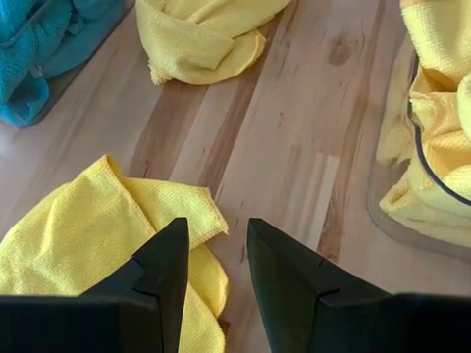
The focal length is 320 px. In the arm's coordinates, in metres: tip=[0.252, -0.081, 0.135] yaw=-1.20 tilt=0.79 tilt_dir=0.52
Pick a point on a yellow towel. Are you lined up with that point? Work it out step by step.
Yellow towel: at (78, 235)
Spot straight below the gripper: (235, 285)
Error right in the picture ≈ -0.115 m
Error up in the picture ≈ 0.034 m
Picture right, in the arm's axes = (cos(yaw), sin(yaw)) = (cos(-1.20), sin(-1.20)) = (0.362, -0.932)
Picture up, in the arm's axes = (-sin(yaw), cos(yaw)) = (0.932, 0.362)
Move = error right × picture right + error up × picture up = -0.115 × (0.362, -0.932) + 0.034 × (0.932, 0.362) = (-0.010, 0.119) m
New position = tip + move = (0.252, -0.081) + (-0.010, 0.119) = (0.242, 0.038) m
Distance to move = √((-0.010)² + 0.119²) = 0.119 m
Lined up (within 0.02 m)? 0.119 ≥ 0.02, so no
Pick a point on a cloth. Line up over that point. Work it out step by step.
Cloth: at (202, 39)
Spot straight below the gripper: (235, 285)
Error right in the picture ≈ -0.017 m
Error up in the picture ≈ 0.215 m
Picture right, in the arm's axes = (cos(yaw), sin(yaw)) = (cos(-1.20), sin(-1.20)) = (0.362, -0.932)
Picture up, in the arm's axes = (-sin(yaw), cos(yaw)) = (0.932, 0.362)
Move = error right × picture right + error up × picture up = -0.017 × (0.362, -0.932) + 0.215 × (0.932, 0.362) = (0.194, 0.094) m
New position = tip + move = (0.252, -0.081) + (0.194, 0.094) = (0.446, 0.013) m
Distance to move = √(0.194² + 0.094²) = 0.216 m
Already lined up (within 0.02 m)? 0.216 ≥ 0.02, so no
